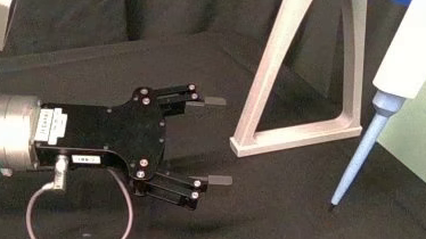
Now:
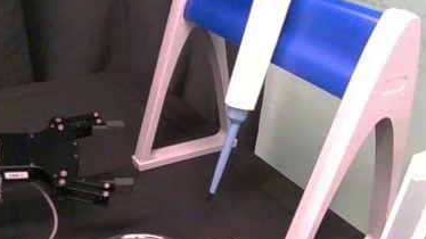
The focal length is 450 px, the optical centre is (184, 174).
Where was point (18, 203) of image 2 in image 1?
[91, 185]
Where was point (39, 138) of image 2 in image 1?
[118, 113]
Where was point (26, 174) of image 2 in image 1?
[98, 159]
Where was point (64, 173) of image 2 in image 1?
[144, 163]
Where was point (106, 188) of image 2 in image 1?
[196, 187]
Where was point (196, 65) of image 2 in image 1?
[314, 29]
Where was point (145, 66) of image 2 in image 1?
[253, 28]
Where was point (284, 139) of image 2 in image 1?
[411, 125]
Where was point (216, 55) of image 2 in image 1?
[353, 16]
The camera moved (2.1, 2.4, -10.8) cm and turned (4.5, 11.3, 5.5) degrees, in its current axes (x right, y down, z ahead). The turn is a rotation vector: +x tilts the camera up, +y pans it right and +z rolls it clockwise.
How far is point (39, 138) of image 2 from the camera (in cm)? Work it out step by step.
Match in image 1: (118, 113)
Lens distortion: small
With the camera's turn undone = (118, 113) rotated by (-4.5, -11.3, -5.5) degrees = (20, 158)
Parallax in y = 158 - 138 = 20 px
Pixels from centre = 158 - 174 = -16 px
Depth = (focal length * move down - pixels from centre * move ahead) / parallax = (450 * 2.4 - (-16) * (-10.8)) / 20 = (1080 - 172.8) / 20 = 907.2 / 20 = 45.4 cm
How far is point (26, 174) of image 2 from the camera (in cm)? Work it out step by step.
Match in image 1: (98, 159)
Lens distortion: small
With the camera's turn undone = (98, 159) rotated by (-4.5, -11.3, -5.5) degrees = (2, 208)
Parallax in y = 208 - 174 = 34 px
Pixels from centre = 208 - 174 = 34 px
Depth = (focal length * move down - pixels from centre * move ahead) / parallax = (450 * 2.4 - 34 * (-10.8)) / 34 = (1080 - (-367.2)) / 34 = 1447.2 / 34 = 42.6 cm
